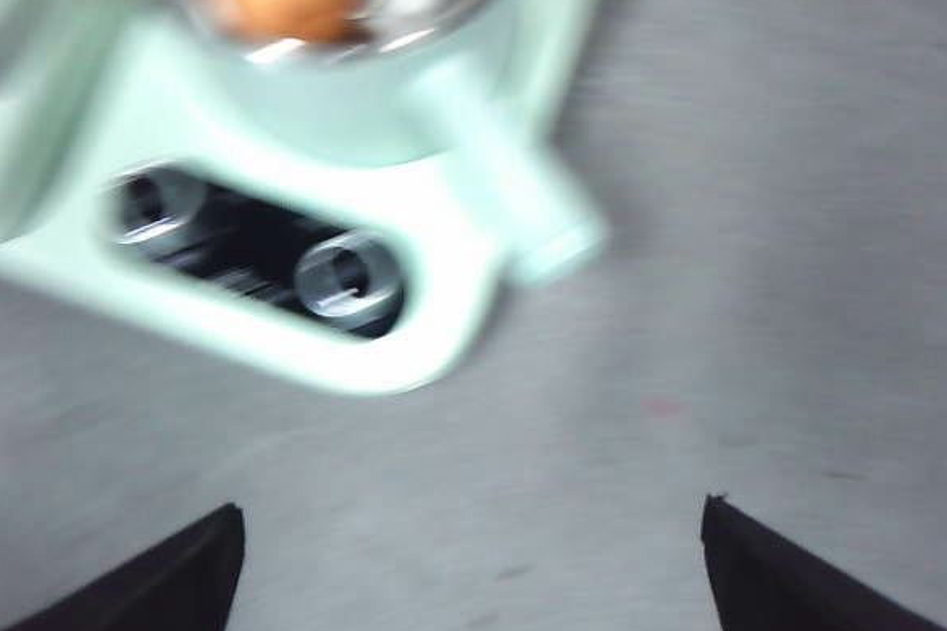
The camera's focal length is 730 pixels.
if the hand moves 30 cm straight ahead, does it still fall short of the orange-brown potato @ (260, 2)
no
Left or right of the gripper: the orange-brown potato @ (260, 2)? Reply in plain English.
To center on the orange-brown potato @ (260, 2), the arm must translate left.
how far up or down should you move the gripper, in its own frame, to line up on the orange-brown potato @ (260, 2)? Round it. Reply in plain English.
According to the wrist camera, the orange-brown potato @ (260, 2) sits relative to the claw's center line at 9 cm up.
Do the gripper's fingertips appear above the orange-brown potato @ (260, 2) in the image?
No.
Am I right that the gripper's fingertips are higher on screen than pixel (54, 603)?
Yes.
